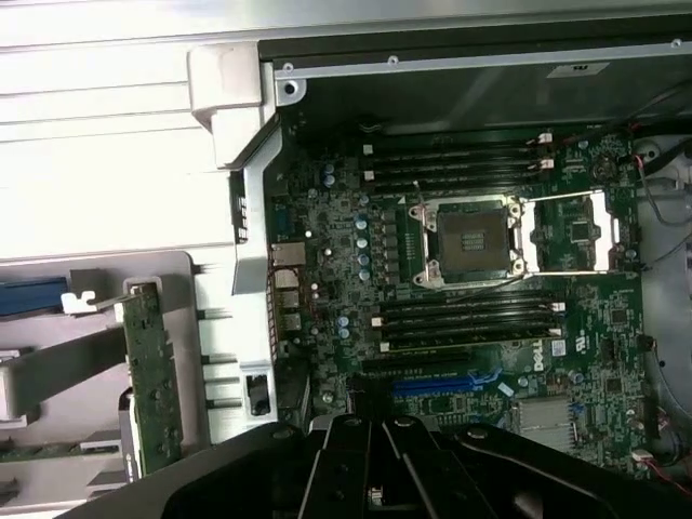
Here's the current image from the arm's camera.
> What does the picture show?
It shows a view from above of an open computer with a green board inside and a black gripper at the bottom.
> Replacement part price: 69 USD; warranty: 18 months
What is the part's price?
69 USD
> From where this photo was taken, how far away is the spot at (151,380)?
310 millimetres
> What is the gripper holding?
The gripper doesn't appear to be holding anything.
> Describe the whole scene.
A black gripper reaches in from the bottom edge over an open computer case. Inside is a green Dell circuit board with memory slots on both sides of an open processor socket. To the left, a grey tray holds a green circuit board and other parts next to a white ridged surface.
